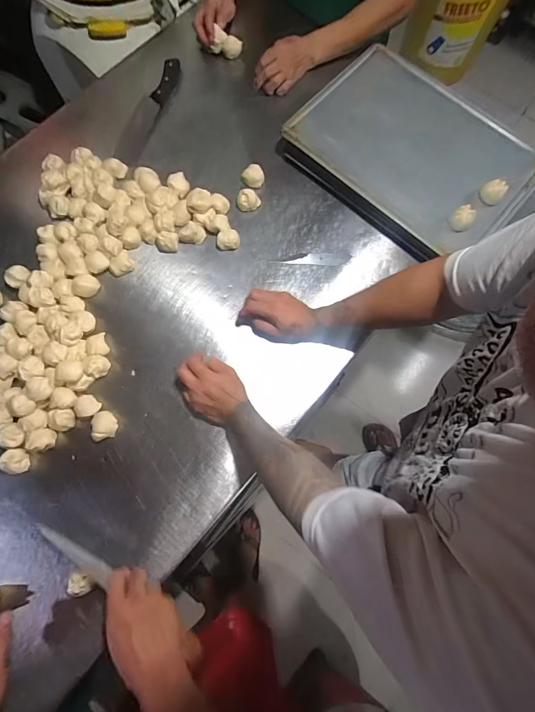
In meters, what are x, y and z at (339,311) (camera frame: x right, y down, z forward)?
(0.123, -0.076, 0.598)

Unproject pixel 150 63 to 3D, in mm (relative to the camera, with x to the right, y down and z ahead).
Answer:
(-268, -672, 799)

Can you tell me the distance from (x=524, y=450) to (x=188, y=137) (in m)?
0.87

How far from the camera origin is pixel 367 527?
0.30m

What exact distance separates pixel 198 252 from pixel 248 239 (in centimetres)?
10.7

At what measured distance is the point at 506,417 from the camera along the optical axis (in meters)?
0.29

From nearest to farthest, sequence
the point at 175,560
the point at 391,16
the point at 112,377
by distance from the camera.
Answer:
the point at 175,560
the point at 112,377
the point at 391,16

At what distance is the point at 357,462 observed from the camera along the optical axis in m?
0.87

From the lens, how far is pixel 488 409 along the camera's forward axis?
0.33 meters

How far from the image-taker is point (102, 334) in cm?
66.6

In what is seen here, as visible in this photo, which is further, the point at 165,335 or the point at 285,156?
the point at 285,156

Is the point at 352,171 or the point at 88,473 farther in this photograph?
the point at 352,171

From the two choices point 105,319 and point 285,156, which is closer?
point 105,319

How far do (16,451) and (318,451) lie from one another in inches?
41.24

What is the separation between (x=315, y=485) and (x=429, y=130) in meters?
0.74

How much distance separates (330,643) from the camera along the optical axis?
125.2cm

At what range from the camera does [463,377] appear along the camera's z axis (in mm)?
414

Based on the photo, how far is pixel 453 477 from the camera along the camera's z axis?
28.2 centimetres

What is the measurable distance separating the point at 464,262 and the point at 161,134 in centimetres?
70.9

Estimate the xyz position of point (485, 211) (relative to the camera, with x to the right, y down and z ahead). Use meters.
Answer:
(0.425, -0.282, 0.680)

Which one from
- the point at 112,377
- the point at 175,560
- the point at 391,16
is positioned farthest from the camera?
the point at 391,16

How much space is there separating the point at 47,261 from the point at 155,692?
697 mm

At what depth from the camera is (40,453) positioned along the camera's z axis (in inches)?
24.62
